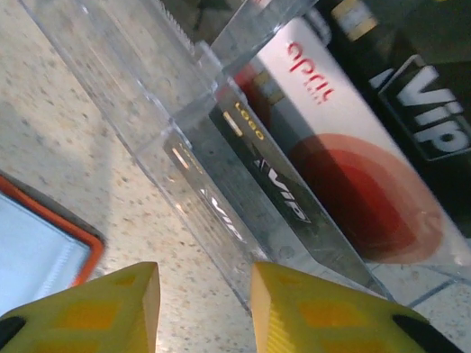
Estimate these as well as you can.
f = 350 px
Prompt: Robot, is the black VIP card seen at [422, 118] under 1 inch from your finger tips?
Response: No

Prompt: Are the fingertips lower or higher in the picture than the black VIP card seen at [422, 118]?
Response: Lower

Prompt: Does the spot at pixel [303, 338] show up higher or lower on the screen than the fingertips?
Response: Lower

